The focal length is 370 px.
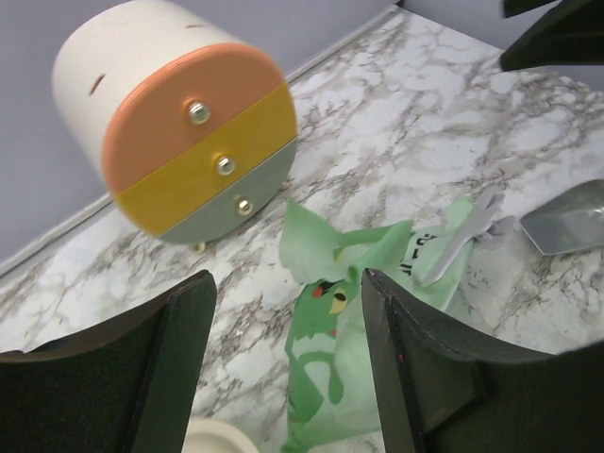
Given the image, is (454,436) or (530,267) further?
(530,267)

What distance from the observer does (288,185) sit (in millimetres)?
558

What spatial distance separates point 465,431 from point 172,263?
0.505 meters

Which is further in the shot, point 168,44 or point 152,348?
point 168,44

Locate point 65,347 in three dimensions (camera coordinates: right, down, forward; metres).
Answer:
(-0.047, 0.023, 0.072)

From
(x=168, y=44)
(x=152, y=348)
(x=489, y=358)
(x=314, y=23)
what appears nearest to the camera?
(x=489, y=358)

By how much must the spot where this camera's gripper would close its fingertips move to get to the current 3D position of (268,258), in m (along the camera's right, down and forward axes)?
(-0.043, 0.017, 0.351)

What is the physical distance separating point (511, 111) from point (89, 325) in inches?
27.12

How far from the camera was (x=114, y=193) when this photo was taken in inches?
14.14

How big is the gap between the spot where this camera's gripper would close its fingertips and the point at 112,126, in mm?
260

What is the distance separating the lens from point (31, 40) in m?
0.429

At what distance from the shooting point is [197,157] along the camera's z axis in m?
0.392

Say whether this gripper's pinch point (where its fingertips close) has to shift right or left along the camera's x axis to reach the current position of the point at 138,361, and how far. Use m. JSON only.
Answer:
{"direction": "left", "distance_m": 0.029}

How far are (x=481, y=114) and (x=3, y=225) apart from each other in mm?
740

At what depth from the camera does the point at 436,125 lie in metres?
0.578

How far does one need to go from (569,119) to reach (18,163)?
0.790 meters

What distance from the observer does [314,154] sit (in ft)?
1.915

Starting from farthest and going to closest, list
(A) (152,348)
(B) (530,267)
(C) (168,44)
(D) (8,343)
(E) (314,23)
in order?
(E) (314,23) → (D) (8,343) → (B) (530,267) → (C) (168,44) → (A) (152,348)

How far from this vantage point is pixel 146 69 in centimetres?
32.6

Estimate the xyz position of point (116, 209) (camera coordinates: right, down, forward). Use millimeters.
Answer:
(-301, -34, 585)

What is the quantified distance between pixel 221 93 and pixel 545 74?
21.50 inches

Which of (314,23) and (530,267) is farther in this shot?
(314,23)

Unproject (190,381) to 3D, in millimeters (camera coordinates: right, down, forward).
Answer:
(-36, 47, 114)

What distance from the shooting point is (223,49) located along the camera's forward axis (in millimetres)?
343

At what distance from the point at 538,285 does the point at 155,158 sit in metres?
0.446

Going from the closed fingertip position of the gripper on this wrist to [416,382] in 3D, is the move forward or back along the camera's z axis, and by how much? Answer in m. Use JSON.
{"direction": "back", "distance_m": 0.070}

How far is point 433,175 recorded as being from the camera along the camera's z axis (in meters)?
0.531
